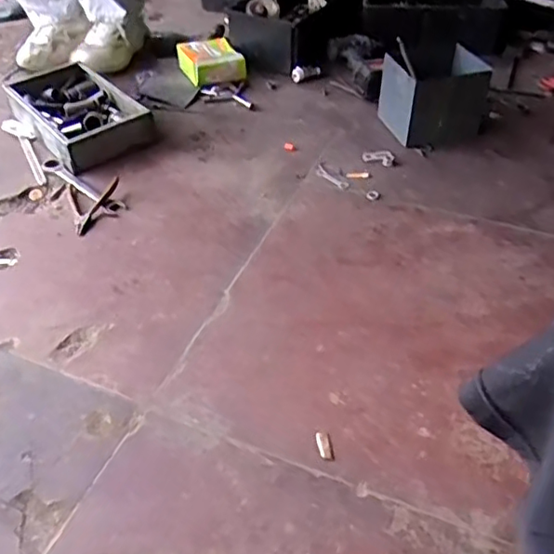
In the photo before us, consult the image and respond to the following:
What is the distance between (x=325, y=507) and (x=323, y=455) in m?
0.066

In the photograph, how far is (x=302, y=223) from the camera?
3.618 feet

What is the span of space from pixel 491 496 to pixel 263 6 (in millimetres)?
1303

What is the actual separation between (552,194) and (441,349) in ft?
1.496

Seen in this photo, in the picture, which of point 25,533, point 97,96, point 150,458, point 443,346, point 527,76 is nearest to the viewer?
point 25,533

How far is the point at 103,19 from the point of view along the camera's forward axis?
1.498m

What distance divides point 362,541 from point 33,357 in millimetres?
527

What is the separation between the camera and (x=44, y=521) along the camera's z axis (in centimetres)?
68.8

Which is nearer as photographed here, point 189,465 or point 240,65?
point 189,465

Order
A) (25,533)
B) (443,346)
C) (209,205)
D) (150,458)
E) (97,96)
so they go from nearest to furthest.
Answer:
(25,533)
(150,458)
(443,346)
(209,205)
(97,96)

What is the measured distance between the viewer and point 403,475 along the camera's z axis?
72.7 cm

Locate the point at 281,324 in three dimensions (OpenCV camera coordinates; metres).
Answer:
(0.006, 0.074, 0.914)

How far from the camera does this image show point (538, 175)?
1173mm

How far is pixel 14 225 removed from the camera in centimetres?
109.0

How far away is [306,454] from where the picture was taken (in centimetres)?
74.7

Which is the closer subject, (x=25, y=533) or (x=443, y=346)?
(x=25, y=533)

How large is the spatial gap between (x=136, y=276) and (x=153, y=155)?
1.243 feet

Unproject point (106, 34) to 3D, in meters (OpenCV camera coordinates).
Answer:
(-0.431, -0.612, 1.494)

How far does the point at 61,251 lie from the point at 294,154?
514 mm

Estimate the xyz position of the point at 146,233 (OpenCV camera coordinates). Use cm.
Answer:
(-23.6, -7.8, 107.1)

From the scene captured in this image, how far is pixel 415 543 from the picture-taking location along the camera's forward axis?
0.664 m

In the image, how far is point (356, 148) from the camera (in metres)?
1.262

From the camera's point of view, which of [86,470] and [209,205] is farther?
[209,205]
